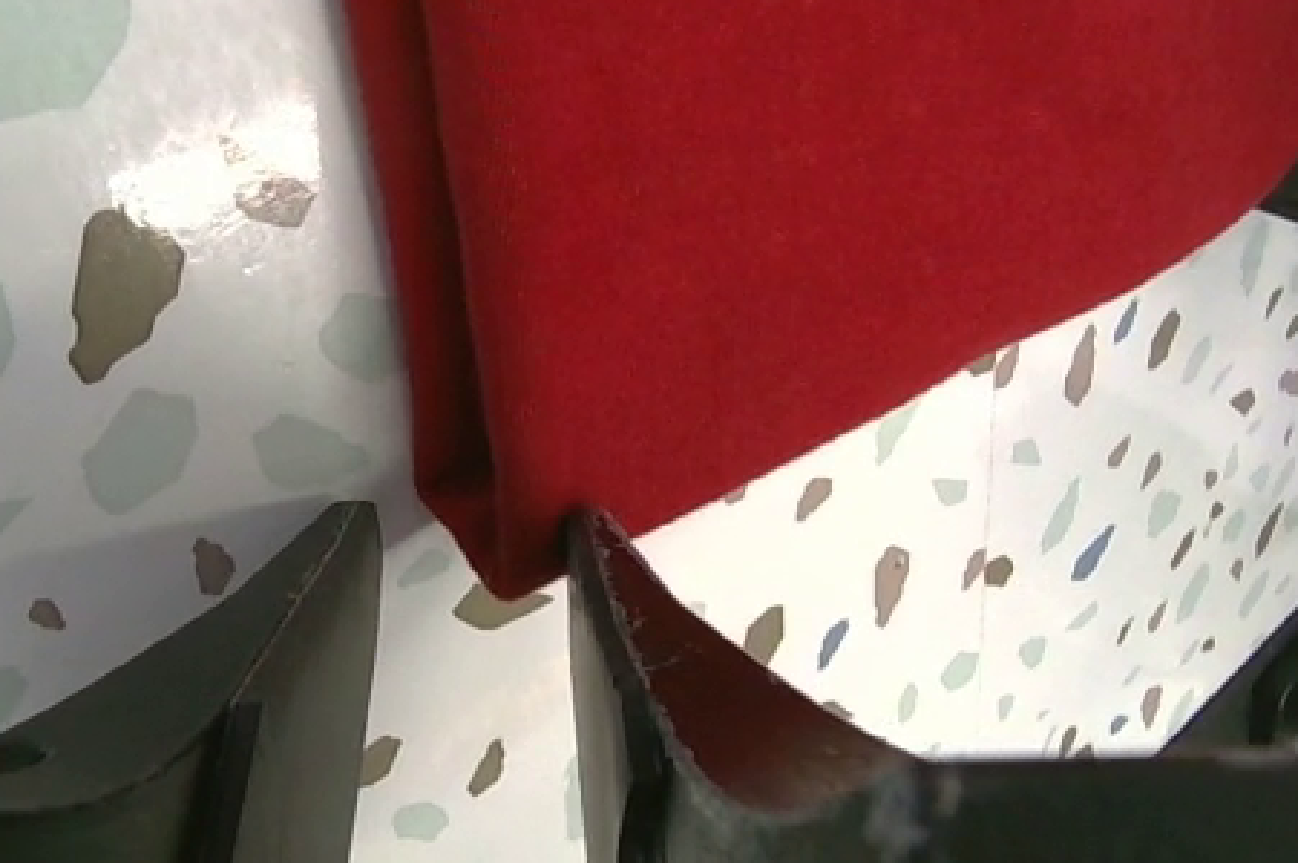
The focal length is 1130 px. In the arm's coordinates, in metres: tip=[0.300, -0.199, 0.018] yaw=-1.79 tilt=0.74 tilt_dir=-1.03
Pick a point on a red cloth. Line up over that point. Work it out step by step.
Red cloth: pixel (836, 1)
Going straight down, the gripper lands at: (455, 514)
Error right in the picture ~ 0.060 m
Error up in the picture ~ 0.065 m
Picture right, in the arm's axes = (cos(yaw), sin(yaw)) = (cos(-1.79), sin(-1.79)) = (-0.217, -0.976)
Picture up, in the arm's axes = (-sin(yaw), cos(yaw)) = (0.976, -0.217)
Move = error right * picture right + error up * picture up = 0.060 * (-0.217, -0.976) + 0.065 * (0.976, -0.217) = (0.050, -0.073) m
Target = tip + move = (0.300, -0.199) + (0.050, -0.073) = (0.350, -0.272) m
Distance to move = sqrt(0.050**2 + (-0.073)**2) = 0.088 m
Lined up before moving (within 0.02 m)? 0.088 >= 0.02, so no
